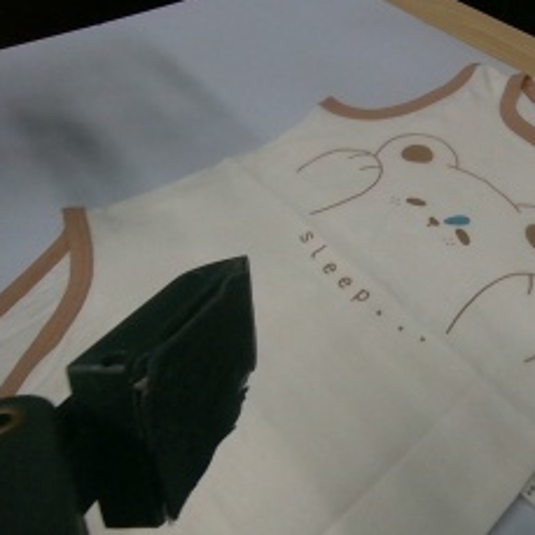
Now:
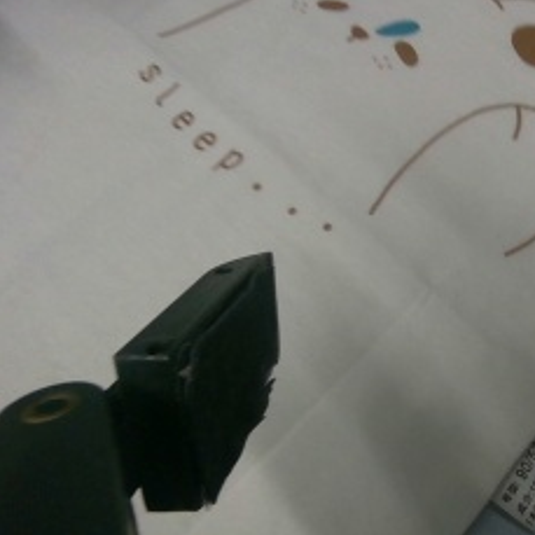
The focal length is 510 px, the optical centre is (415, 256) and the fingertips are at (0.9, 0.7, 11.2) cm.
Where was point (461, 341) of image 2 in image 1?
[501, 409]
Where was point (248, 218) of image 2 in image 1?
[374, 331]
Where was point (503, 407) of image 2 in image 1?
[525, 445]
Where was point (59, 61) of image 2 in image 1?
[250, 226]
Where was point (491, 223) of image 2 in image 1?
[516, 343]
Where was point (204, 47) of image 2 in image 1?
[339, 223]
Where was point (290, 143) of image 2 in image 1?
[397, 287]
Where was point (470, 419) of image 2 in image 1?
[507, 451]
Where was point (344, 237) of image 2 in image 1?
[432, 346]
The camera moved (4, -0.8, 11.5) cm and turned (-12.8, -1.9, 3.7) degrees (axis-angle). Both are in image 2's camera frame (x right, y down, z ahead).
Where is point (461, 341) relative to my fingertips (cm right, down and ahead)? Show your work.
Same point in image 1: (501, 409)
Lens distortion: small
With the camera's turn undone = (501, 409) rotated by (12.8, 1.9, -3.7) degrees = (521, 285)
Parallax in x = 521 - 461 = 60 px
Pixels from centre = 521 - 415 = 106 px
Depth = (focal length × move right - pixels from centre × move ahead) / parallax = (510 × 4 - 106 × 11.5) / 60 = (2040 - 1219) / 60 = 821 / 60 = 13.7 cm
Right of the camera = (x - centre x) × depth / focal length = (461 - 415) × 13.7 / 510 = 1.2 cm
Down from the camera = (y - centre y) × depth / focal length = (341 - 256) × 13.7 / 510 = 2.3 cm
From the fingertips = (right, down, depth) - fingertips = (1.2, 2.3, 13.7) - (0.9, 0.7, 11.2) = (0.3, 1.6, 2.5) cm
Between the fingers? no
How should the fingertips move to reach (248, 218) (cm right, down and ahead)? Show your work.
Same point in image 1: (374, 331)
Lens distortion: small
With the camera's turn undone = (374, 331) rotated by (12.8, 1.9, -3.7) degrees = (393, 218)
Parallax in x = 393 - 248 = 145 px
Pixels from centre = 393 - 415 = -22 px
Depth = (focal length × move right - pixels from centre × move ahead) / parallax = (510 × 4 - (-22) × 11.5) / 145 = (2040 - (-253)) / 145 = 2293 / 145 = 15.8 cm
Right of the camera = (x - centre x) × depth / focal length = (248 - 415) × 15.8 / 510 = -5.2 cm
Down from the camera = (y - centre y) × depth / focal length = (218 - 256) × 15.8 / 510 = -1.2 cm
From the fingertips = (right, down, depth) - fingertips = (-5.2, -1.2, 15.8) - (0.9, 0.7, 11.2) = (-6.1, -1.9, 4.6) cm
Between the fingers? no
